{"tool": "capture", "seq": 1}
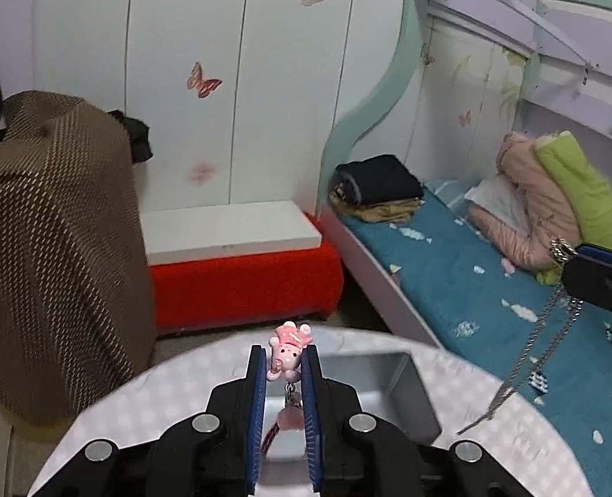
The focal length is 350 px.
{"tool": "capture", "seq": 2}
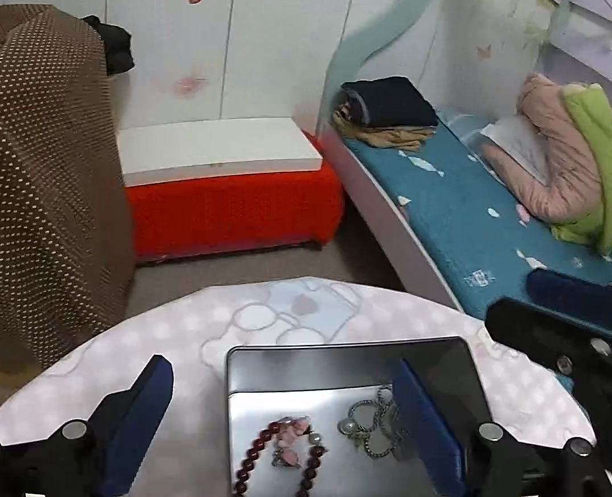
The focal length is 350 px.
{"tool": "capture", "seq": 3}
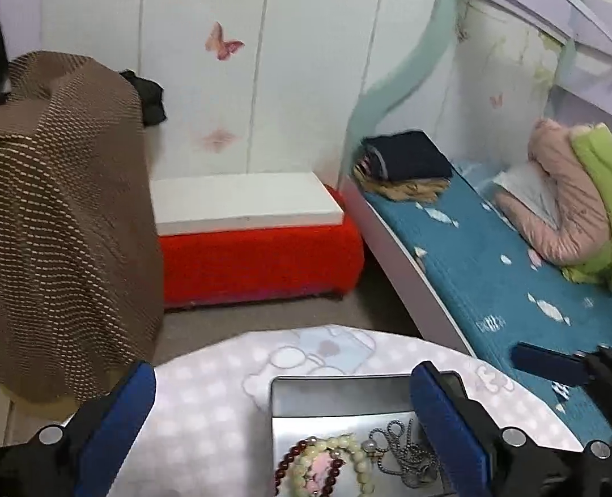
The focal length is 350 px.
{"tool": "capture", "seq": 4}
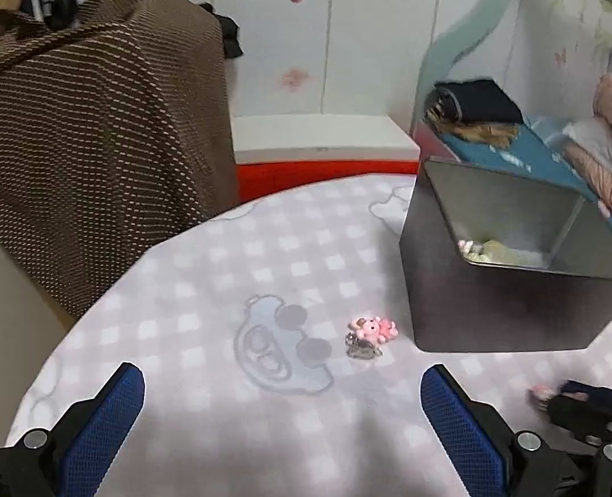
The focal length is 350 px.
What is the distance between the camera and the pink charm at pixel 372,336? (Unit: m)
Around 0.18 m
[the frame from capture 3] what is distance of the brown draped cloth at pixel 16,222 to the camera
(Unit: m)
Around 0.37 m
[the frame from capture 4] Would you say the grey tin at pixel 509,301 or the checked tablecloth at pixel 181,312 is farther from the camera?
The checked tablecloth
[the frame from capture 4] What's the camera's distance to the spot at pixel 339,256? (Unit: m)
Around 0.23 m
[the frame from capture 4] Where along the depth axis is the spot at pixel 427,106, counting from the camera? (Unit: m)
Around 1.20 m
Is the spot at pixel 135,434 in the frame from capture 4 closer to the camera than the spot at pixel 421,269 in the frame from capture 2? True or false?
True
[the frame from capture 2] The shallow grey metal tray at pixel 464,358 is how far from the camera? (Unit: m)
Around 0.19 m
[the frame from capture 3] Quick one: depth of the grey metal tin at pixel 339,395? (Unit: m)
Around 0.24 m
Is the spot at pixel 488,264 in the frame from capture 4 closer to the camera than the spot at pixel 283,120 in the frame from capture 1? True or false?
True
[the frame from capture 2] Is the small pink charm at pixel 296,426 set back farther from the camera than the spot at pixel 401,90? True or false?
False
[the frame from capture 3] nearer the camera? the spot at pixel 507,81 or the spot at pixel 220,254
The spot at pixel 220,254
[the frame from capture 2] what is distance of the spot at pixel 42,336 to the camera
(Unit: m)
Around 0.47 m
